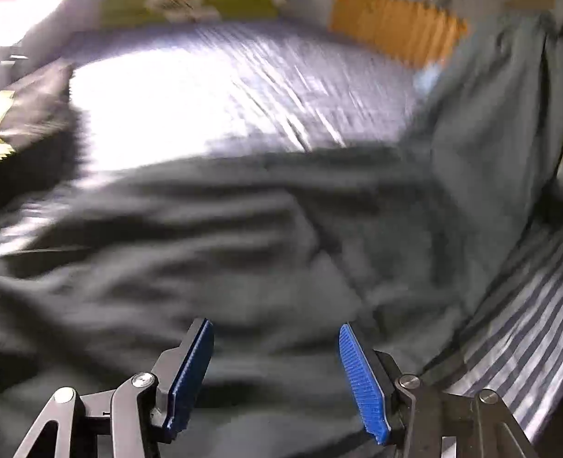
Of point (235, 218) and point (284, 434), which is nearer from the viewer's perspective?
point (284, 434)

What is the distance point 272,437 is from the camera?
145 mm

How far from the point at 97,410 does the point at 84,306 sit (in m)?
0.14

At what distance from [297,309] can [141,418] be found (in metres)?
0.15

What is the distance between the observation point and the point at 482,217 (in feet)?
0.96

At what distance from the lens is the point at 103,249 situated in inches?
7.57

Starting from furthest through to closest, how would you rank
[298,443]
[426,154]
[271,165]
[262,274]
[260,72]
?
1. [260,72]
2. [426,154]
3. [271,165]
4. [262,274]
5. [298,443]

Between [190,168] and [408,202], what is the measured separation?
0.23 meters

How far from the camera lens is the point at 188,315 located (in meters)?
0.17

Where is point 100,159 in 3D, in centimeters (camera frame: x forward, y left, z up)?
(29.7, 22.5, 9.1)

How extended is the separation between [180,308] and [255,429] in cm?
9.4

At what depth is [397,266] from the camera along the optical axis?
9.32 inches

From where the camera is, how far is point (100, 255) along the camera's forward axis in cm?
18.9

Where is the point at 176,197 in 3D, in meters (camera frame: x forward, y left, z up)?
(0.235, 0.090, 0.028)

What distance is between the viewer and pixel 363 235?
0.834 ft

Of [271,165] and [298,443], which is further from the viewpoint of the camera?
[271,165]

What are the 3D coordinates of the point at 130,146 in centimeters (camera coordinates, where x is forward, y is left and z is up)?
(32.1, 19.3, 10.9)

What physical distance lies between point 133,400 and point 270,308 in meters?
0.14

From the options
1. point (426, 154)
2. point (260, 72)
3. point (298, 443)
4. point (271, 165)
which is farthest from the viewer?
point (260, 72)

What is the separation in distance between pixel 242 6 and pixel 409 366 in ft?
5.48

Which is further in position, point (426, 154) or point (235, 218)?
point (426, 154)

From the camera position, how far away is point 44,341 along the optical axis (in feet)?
0.44

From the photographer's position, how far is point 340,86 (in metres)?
0.54
